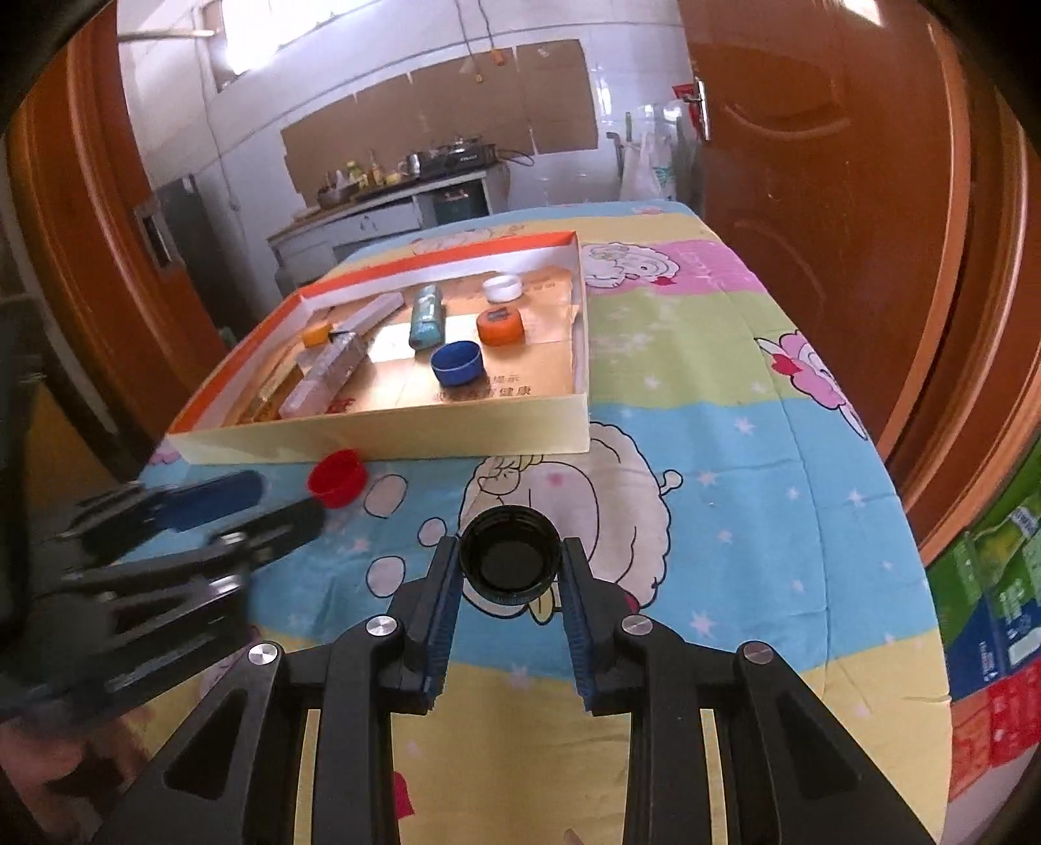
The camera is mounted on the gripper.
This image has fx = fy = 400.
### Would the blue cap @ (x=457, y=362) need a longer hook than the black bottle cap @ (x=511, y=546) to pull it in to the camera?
Yes.

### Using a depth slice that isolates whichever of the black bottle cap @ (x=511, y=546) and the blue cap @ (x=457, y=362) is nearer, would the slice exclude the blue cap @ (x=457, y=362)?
Yes.

